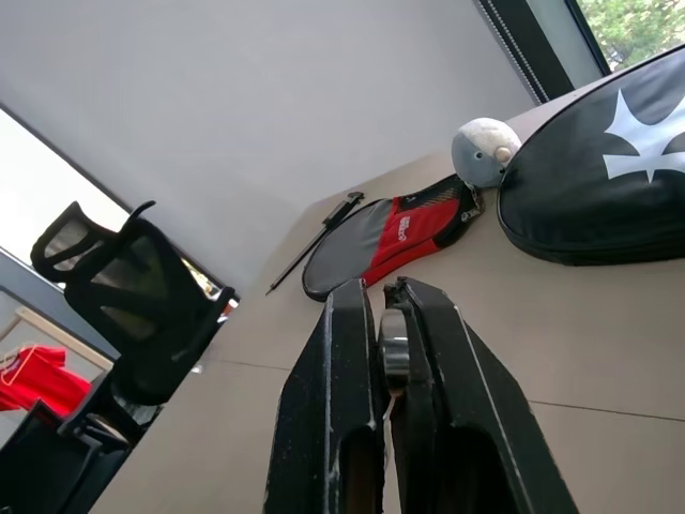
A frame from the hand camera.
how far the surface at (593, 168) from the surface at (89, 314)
Close to 1326 millimeters.
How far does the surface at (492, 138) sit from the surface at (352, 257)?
220 millimeters or so.
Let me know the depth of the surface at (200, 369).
Estimated at 720 millimeters.
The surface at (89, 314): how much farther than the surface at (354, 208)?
520 millimeters behind.
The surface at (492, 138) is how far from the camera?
424 millimeters.
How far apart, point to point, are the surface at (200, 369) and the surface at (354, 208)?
Straight line: 381 millimeters.
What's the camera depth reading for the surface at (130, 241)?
Roughly 1155 millimeters from the viewpoint.
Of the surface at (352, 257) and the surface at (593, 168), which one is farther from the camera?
That would be the surface at (352, 257).
